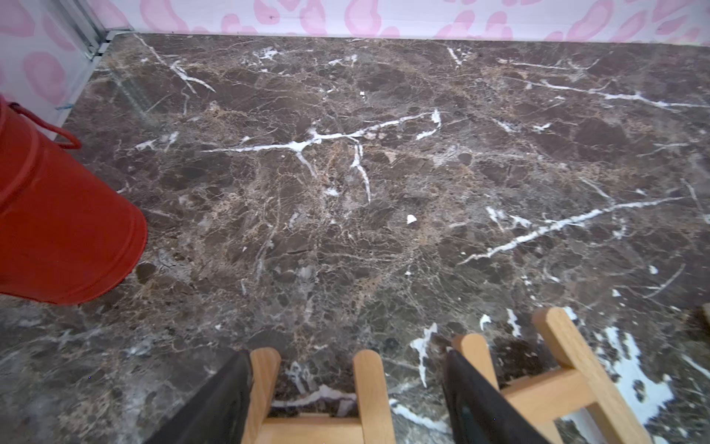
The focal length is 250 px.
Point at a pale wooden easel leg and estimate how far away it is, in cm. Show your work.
Location: (371, 384)
Edge pixels: (356, 400), (387, 395)
Size in pixels = √((387 - 356)² + (400 - 395)²) = 31 px
Real size ≈ 1.9 cm
Depth = focal length · real size / size in pixels = 250 · 1.9 / 31 = 15.3 cm
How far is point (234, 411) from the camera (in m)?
0.079
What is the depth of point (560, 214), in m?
0.256
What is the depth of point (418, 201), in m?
0.253
